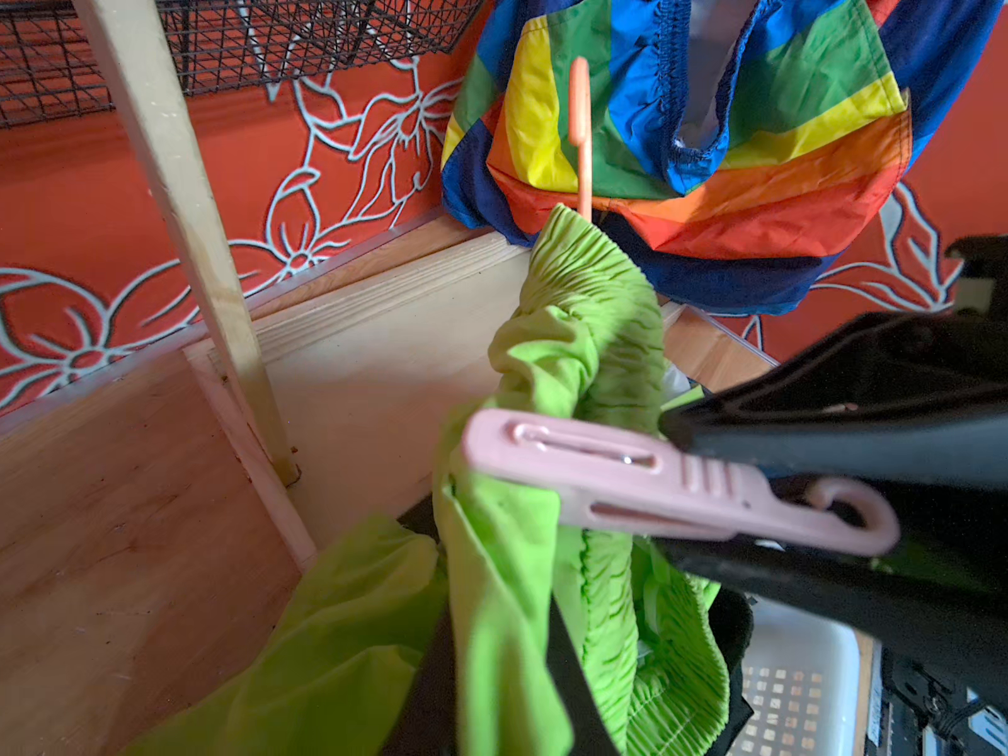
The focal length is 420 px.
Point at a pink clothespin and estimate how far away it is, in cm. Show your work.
Position in the image: (656, 484)
Edge pixels: (670, 537), (687, 454)
Apparent size = √((687 − 670)² + (537 − 454)²) = 85 px
Real size ≈ 1.9 cm
Distance = focal length × real size ÷ apparent size = 420 × 1.9 ÷ 85 = 9.4 cm
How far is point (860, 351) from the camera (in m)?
0.110
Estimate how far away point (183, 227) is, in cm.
18.1
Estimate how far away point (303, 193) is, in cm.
49.2
